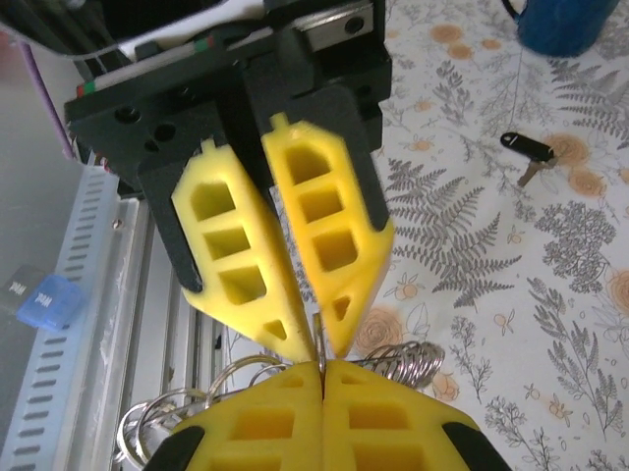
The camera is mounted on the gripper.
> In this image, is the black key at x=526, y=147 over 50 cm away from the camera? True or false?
False.
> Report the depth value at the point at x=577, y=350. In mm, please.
261 mm.
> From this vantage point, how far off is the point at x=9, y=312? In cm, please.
29.6 cm.
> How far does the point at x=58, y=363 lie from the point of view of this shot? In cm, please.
29.3 cm.
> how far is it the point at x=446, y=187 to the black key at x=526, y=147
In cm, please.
8.8 cm.
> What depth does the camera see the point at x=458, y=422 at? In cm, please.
6.3 cm.
